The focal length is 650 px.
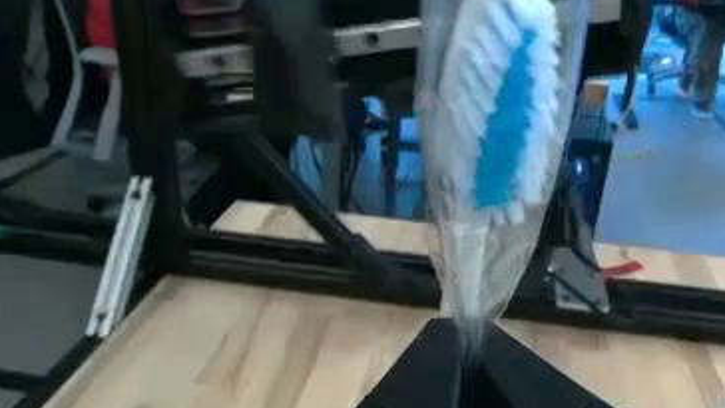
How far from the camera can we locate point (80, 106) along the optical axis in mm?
2163

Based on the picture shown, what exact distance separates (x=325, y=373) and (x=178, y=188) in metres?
0.237

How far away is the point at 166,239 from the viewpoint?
65.8 centimetres

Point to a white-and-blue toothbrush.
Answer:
(500, 78)

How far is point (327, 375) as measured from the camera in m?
0.535

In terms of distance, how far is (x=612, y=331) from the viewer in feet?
1.948

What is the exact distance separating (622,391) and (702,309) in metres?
0.154

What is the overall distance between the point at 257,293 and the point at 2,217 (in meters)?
0.305

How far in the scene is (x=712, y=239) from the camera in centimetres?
245.9

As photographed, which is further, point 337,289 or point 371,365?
point 337,289

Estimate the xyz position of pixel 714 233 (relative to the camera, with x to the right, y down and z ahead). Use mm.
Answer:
(1411, 118, 2496)

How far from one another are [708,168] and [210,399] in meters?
3.237

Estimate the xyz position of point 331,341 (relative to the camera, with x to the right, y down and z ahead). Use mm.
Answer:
(-27, 123, 578)

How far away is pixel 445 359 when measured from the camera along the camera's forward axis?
86mm

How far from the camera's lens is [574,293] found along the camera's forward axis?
0.601 m

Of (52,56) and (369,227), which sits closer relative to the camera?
(369,227)

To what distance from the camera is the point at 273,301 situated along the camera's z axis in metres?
0.634
